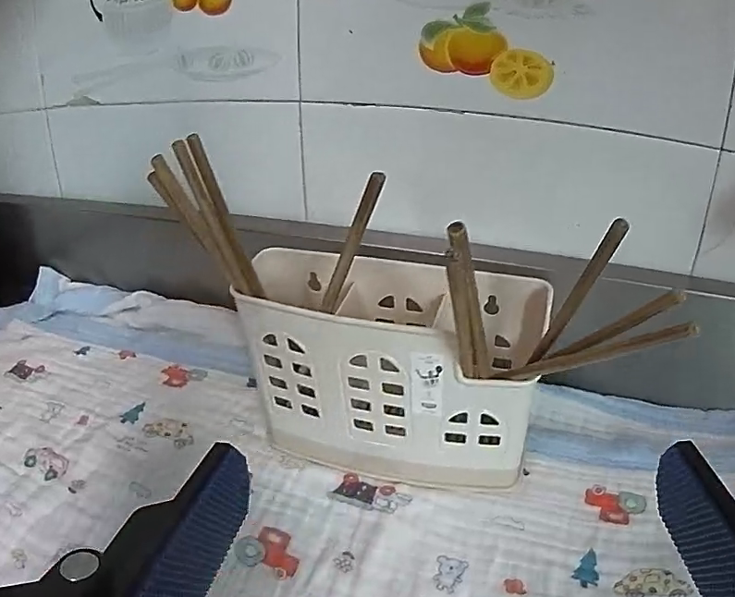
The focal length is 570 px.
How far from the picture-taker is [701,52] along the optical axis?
0.32 m

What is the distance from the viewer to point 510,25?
0.36 meters

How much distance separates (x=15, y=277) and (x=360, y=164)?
1.735 feet

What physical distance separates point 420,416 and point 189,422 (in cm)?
20.7

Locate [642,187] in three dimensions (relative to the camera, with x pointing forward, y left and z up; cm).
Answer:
(38.5, -20.4, 8.4)

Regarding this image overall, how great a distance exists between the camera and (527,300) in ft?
1.16

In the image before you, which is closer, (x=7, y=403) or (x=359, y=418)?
(x=359, y=418)

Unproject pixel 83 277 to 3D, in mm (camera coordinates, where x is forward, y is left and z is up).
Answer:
(614, 337, 24)

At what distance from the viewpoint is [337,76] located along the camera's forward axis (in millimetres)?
423

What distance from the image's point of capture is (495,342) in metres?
0.38

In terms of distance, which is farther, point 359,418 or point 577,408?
point 577,408

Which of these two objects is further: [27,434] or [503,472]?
[27,434]

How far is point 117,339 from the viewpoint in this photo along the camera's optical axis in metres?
0.55

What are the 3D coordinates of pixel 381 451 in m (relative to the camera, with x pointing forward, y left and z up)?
(0.386, -0.008, -0.106)

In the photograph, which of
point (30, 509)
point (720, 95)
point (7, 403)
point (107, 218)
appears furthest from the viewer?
point (107, 218)

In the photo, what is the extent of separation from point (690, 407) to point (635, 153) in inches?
9.01

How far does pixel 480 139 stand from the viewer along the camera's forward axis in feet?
1.35

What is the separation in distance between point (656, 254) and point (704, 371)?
11.0cm

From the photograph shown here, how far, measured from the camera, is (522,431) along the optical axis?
0.35 meters

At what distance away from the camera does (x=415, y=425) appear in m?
0.36

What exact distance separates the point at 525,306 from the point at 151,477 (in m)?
0.30

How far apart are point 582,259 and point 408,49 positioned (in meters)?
0.21

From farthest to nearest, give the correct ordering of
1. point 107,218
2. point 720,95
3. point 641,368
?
point 107,218, point 641,368, point 720,95
